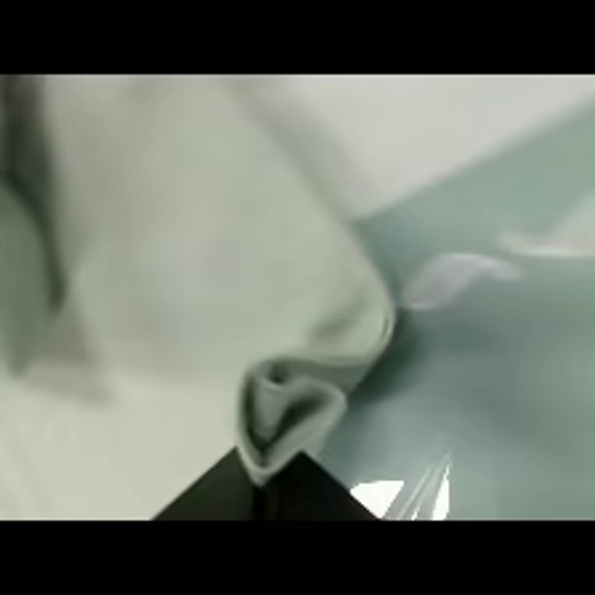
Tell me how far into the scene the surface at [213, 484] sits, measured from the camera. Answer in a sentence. It's about 5.9 inches away.
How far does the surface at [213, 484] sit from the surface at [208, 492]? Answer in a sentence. The distance is about 0.2 inches.
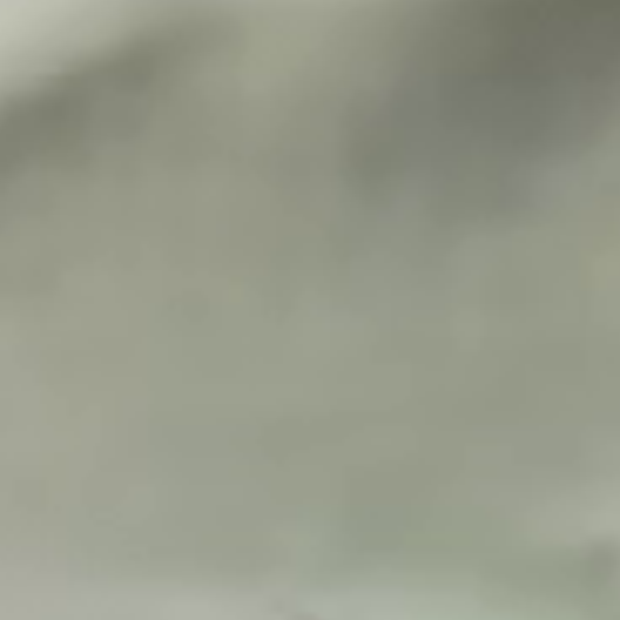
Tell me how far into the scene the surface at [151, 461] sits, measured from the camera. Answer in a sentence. It's about 12.8 inches away.
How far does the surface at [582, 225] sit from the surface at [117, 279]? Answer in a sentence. The distance is about 4.4 inches.
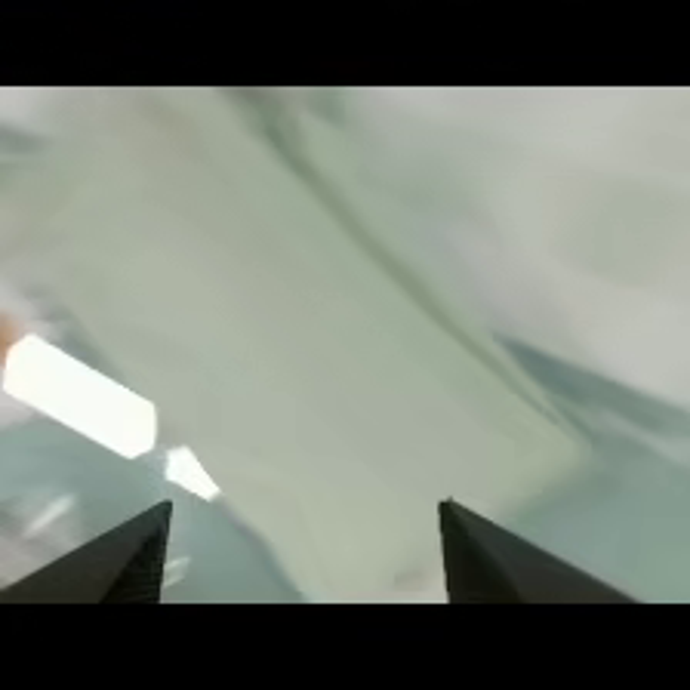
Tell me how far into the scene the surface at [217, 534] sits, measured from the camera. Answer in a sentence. It's about 17.8 inches away.
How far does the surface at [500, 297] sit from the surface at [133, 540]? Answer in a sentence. The distance is about 8.3 inches.
